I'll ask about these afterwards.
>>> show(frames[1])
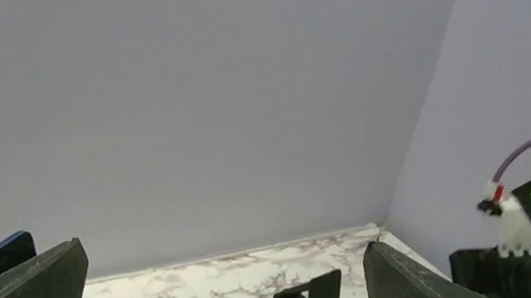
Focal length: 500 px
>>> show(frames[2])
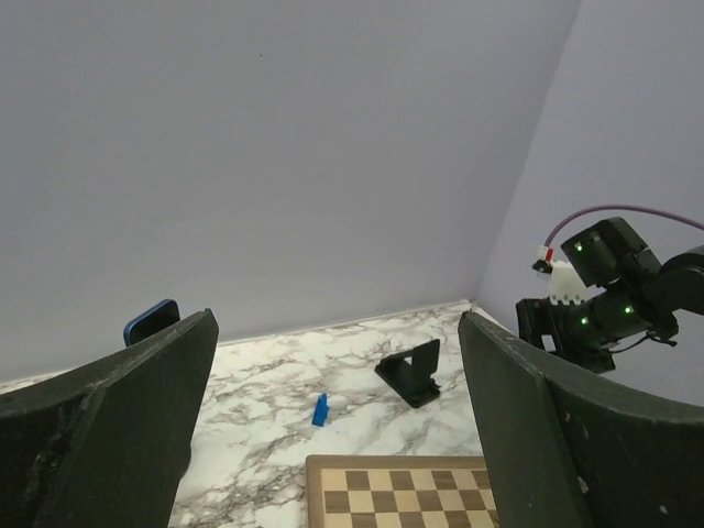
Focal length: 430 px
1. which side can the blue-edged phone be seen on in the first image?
left
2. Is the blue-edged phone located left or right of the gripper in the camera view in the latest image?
left
